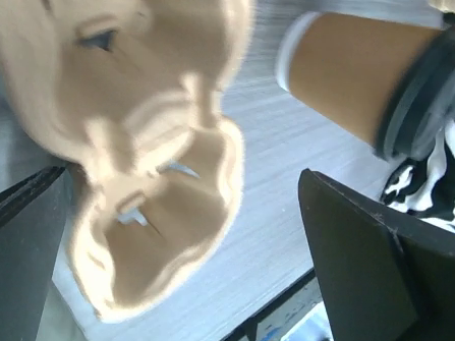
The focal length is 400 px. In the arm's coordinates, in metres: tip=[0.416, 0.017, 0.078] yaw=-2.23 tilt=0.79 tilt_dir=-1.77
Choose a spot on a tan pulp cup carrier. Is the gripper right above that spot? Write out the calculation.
Tan pulp cup carrier: at (131, 109)
Where the gripper would land: (148, 151)
Error right in the picture ≈ -0.003 m
Error up in the picture ≈ 0.019 m
Picture right, in the arm's axes = (cos(yaw), sin(yaw)) = (cos(-2.23), sin(-2.23)) = (-0.612, -0.790)
Picture up, in the arm's axes = (-sin(yaw), cos(yaw)) = (0.790, -0.612)
Move = error right · picture right + error up · picture up = -0.003 · (-0.612, -0.790) + 0.019 · (0.790, -0.612) = (0.017, -0.009) m
Target = tip + move = (0.416, 0.017) + (0.017, -0.009) = (0.433, 0.008) m
Distance to move = √(0.017² + (-0.009)²) = 0.019 m
Lined up (within 0.02 m)? 0.019 < 0.02, so yes
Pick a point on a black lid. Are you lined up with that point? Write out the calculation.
Black lid: at (434, 94)
Where the gripper would land: (148, 151)
Error right in the picture ≈ 0.145 m
Error up in the picture ≈ -0.001 m
Picture right, in the arm's axes = (cos(yaw), sin(yaw)) = (cos(-2.23), sin(-2.23)) = (-0.612, -0.790)
Picture up, in the arm's axes = (-sin(yaw), cos(yaw)) = (0.790, -0.612)
Move = error right · picture right + error up · picture up = 0.145 · (-0.612, -0.790) + (-0.001) · (0.790, -0.612) = (-0.090, -0.114) m
Target = tip + move = (0.416, 0.017) + (-0.090, -0.114) = (0.326, -0.097) m
Distance to move = √((-0.090)² + (-0.114)²) = 0.145 m
Lined up (within 0.02 m)? 0.145 ≥ 0.02, so no
